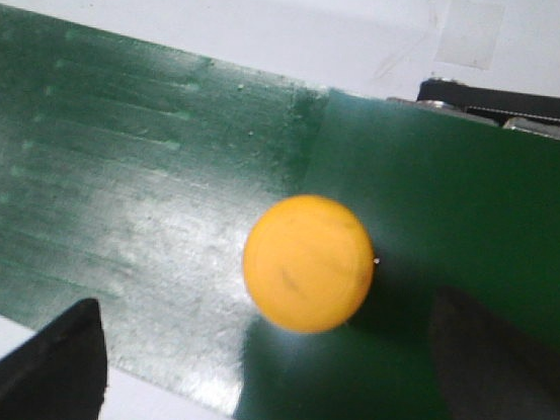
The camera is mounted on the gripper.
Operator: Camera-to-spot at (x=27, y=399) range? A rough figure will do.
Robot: 81 mm
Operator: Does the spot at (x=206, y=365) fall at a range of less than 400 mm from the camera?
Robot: yes
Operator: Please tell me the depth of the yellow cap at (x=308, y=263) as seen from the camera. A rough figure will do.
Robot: 151 mm
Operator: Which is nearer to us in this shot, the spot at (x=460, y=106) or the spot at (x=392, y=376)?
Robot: the spot at (x=392, y=376)
